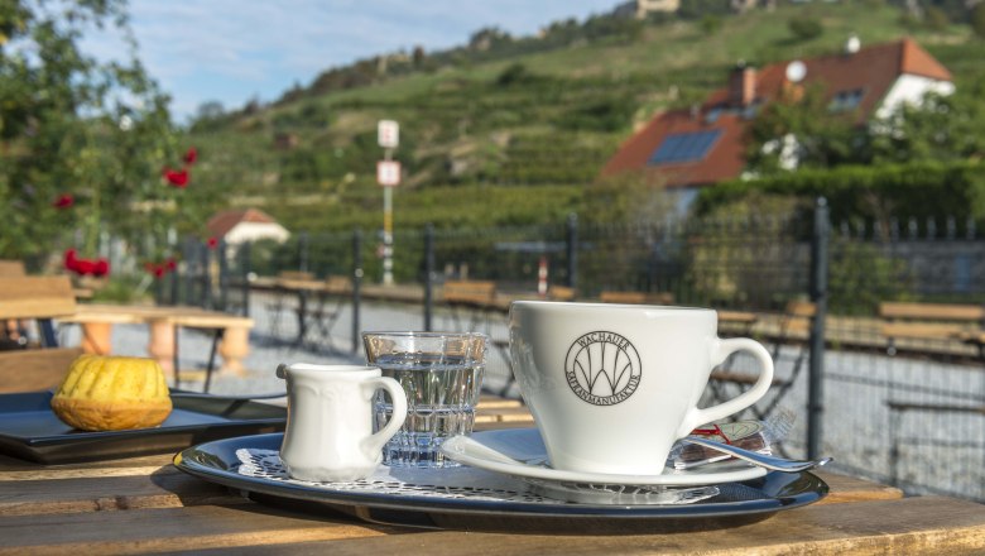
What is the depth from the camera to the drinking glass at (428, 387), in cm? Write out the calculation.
Opposite edges: (424, 331), (424, 466)
Actual size across the view: about 14.5 cm
Size in the image = 466 - 331 = 135 px
Focal length: about 1120 px
Depth = focal length * actual size / size in the image = 1120 * 14.5 / 135 = 120.3 cm
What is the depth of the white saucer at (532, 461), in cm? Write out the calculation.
Opposite edges: (448, 441), (747, 480)
Actual size across the view: about 28.1 cm
Size in the image = sqrt((747 - 448)^2 + (480 - 441)^2) = 302 px
Depth = focal length * actual size / size in the image = 1120 * 28.1 / 302 = 104.2 cm
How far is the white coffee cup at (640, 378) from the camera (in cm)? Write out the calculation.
Opposite edges: (511, 366), (774, 376)
Actual size across the view: about 23.4 cm
Size in the image = sqrt((774 - 511)^2 + (376 - 366)^2) = 263 px
Depth = focal length * actual size / size in the image = 1120 * 23.4 / 263 = 99.7 cm
